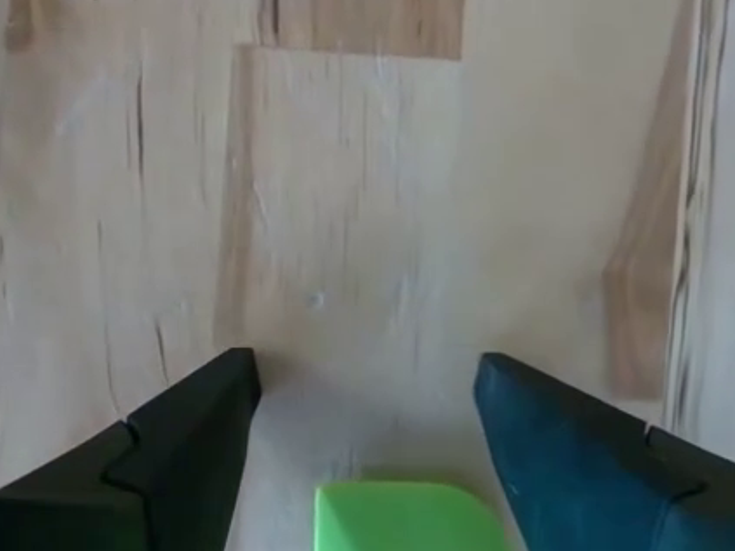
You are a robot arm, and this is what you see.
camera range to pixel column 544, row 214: 12 centimetres.
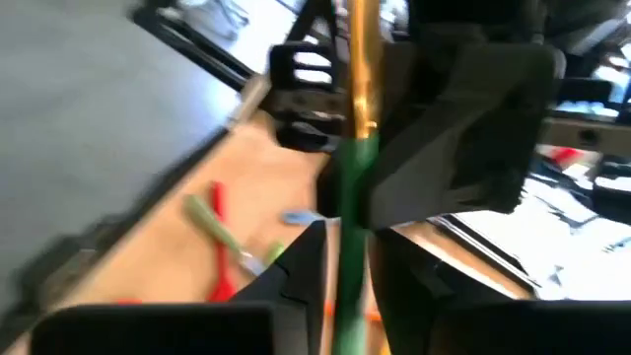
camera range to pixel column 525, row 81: 10 centimetres.
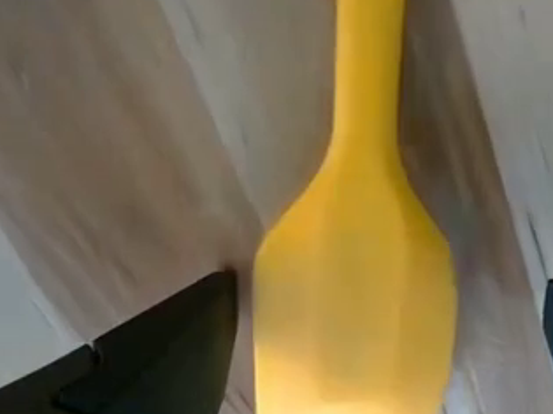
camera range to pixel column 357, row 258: 9 centimetres.
